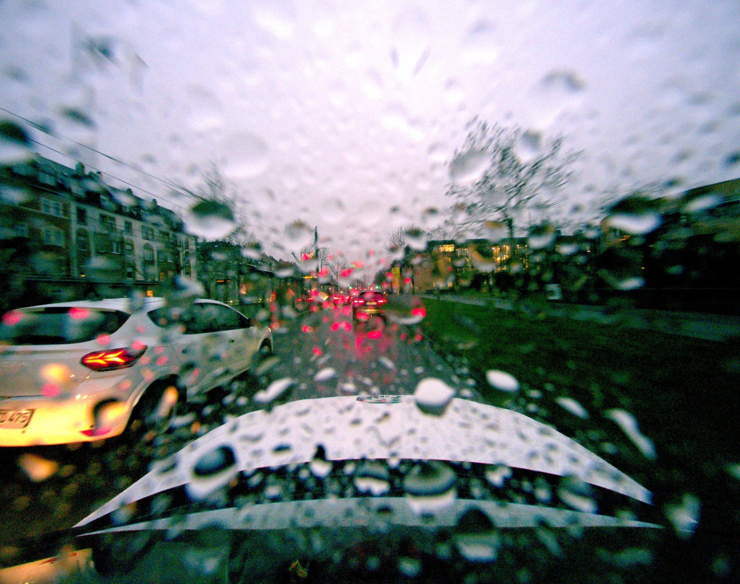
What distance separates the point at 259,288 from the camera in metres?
13.4

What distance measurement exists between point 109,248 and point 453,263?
5595 centimetres

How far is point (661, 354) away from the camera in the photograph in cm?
487

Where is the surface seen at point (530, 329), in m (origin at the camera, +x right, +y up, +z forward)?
(4.62, -1.16, 8.23)

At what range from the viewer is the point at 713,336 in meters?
6.30

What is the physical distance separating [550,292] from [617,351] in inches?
452

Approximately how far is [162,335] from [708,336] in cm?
1053

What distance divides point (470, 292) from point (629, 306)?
96.7ft

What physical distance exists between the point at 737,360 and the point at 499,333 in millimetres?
4234

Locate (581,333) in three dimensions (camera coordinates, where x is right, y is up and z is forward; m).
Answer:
(5.24, -1.09, 7.02)

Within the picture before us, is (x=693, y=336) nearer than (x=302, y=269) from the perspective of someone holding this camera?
Yes

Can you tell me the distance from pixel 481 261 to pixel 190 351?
142ft

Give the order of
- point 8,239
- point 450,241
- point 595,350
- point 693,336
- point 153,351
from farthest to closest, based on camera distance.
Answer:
point 8,239
point 450,241
point 693,336
point 595,350
point 153,351

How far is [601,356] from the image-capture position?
204 inches

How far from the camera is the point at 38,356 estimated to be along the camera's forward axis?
202 cm

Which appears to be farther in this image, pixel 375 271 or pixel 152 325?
pixel 375 271

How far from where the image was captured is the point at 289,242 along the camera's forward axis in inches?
947

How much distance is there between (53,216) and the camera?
3310 cm

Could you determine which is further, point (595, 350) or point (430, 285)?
point (430, 285)

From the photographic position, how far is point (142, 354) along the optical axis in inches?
105

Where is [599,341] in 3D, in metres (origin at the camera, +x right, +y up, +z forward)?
(5.01, -1.13, 6.17)

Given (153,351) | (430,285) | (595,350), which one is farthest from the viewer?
(430,285)

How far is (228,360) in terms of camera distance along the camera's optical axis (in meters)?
4.07
